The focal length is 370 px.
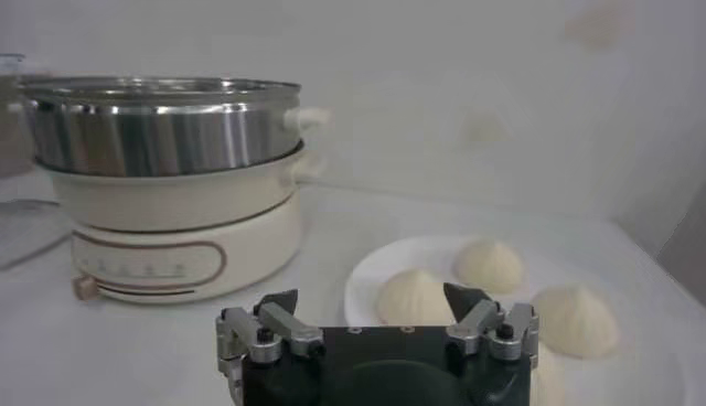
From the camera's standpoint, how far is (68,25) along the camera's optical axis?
2.629ft

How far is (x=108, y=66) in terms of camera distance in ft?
2.646

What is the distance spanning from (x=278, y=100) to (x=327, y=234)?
0.786 ft

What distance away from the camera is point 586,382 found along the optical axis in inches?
12.60

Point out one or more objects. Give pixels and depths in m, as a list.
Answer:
- baozi (413,296): 0.360 m

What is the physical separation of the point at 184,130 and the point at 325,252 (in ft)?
0.854

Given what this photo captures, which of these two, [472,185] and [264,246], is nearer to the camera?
[264,246]

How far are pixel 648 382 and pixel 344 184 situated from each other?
56.8cm

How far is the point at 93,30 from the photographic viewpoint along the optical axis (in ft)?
2.589

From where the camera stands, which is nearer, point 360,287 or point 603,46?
point 360,287

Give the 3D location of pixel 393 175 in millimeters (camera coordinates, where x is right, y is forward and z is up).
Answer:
(73, 744, 63)

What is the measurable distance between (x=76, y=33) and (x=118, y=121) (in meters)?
0.716

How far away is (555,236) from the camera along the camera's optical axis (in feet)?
1.941

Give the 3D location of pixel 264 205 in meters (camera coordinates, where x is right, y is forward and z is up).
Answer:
(-0.103, 0.407, 0.002)

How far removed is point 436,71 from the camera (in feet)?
2.138

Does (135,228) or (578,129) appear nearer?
(135,228)

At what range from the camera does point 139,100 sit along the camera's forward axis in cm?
31.2

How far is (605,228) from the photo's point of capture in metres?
0.639
